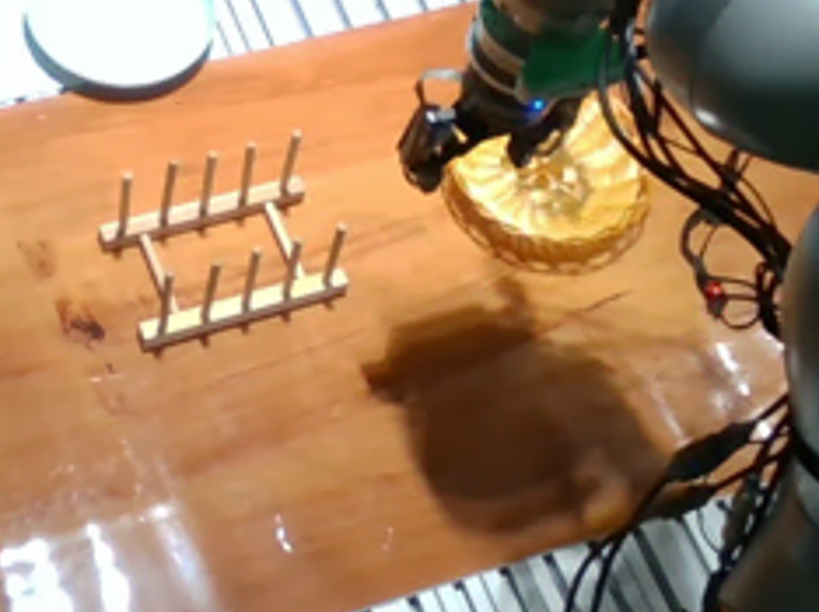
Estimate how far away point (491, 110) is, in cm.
121.1
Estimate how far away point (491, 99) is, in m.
1.20
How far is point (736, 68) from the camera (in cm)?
84.0
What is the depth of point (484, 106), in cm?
121.3
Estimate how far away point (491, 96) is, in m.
1.20
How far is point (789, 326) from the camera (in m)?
0.77
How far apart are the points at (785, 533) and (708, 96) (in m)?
0.25
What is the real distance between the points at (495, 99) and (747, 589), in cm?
43.8
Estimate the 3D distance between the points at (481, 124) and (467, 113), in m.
0.02
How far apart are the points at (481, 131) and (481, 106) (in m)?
0.04
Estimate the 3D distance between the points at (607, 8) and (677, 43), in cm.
20.5
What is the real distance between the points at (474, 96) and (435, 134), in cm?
4.2
